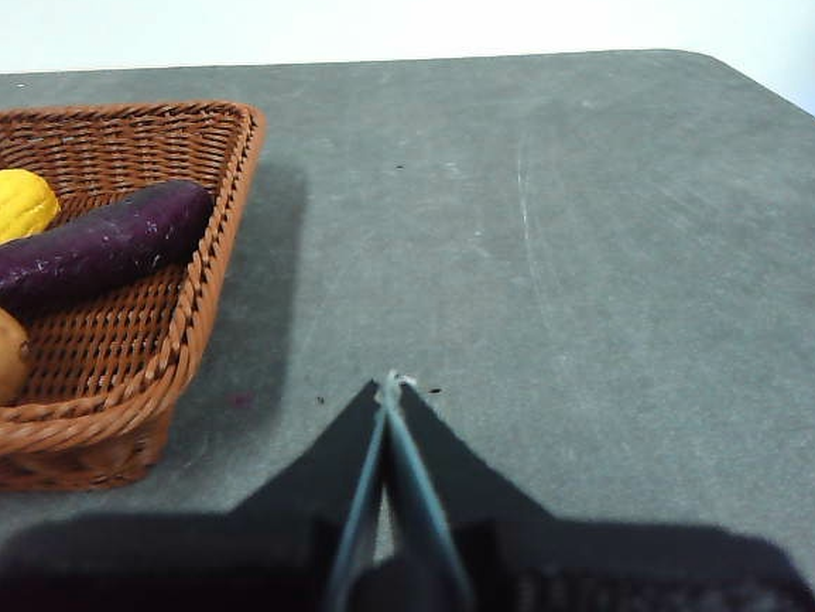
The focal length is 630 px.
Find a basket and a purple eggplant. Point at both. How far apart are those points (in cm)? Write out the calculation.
Basket: pixel (117, 356), depth ≈ 30.4 cm
Purple eggplant: pixel (117, 243), depth ≈ 31.8 cm
Gap across the image ≈ 5.5 cm
Depth gap = 31.8 − 30.4 = 1.4 cm
Total distance = √(gap across the image² + depth gap²) = √(5.5² + 1.4²) = 5.7 cm
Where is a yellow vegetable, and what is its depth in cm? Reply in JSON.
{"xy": [10, 205], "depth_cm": 34.3}
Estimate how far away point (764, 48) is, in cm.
73.3
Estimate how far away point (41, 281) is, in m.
0.294
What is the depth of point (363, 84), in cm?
66.5
